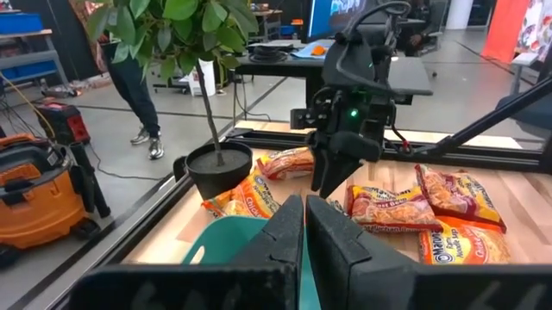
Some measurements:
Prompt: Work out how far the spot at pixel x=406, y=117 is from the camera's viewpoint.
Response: 303.0 centimeters

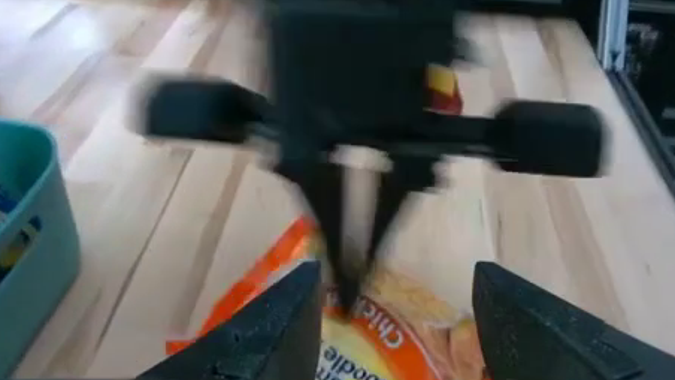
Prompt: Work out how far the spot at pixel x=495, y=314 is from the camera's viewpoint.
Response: 9.1 centimeters

